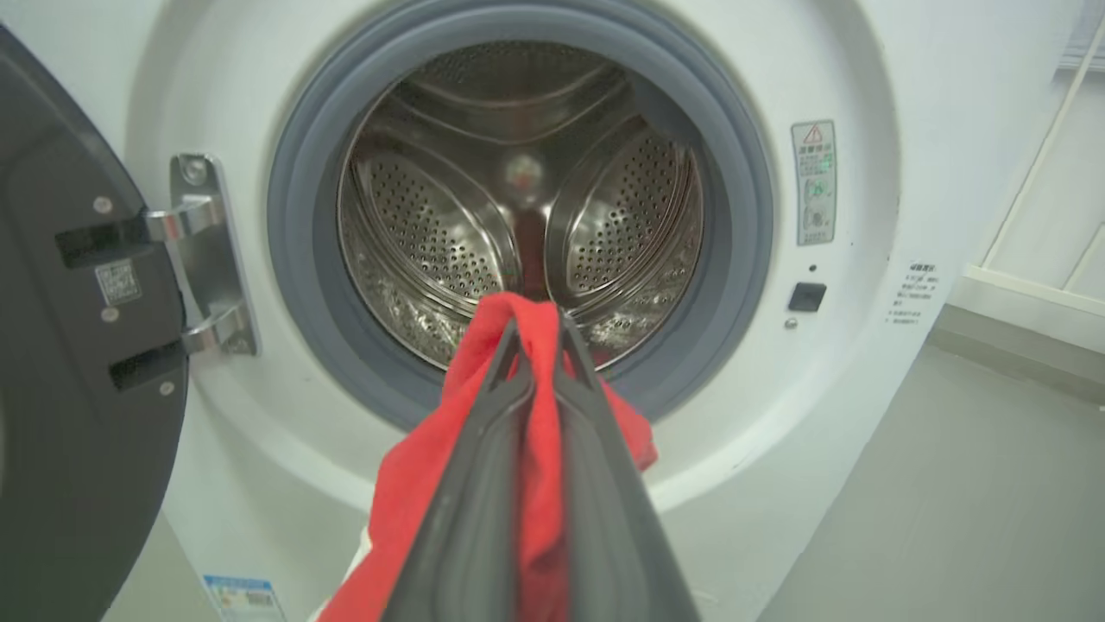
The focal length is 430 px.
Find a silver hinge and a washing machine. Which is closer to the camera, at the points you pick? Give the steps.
Silver hinge: pixel (190, 225), depth: about 24.8 cm
Washing machine: pixel (711, 169), depth: about 28.4 cm
Comparison: 24.8 < 28.4
Closer: silver hinge
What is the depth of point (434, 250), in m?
0.70
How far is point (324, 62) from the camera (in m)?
0.23
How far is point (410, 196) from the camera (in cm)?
66.5
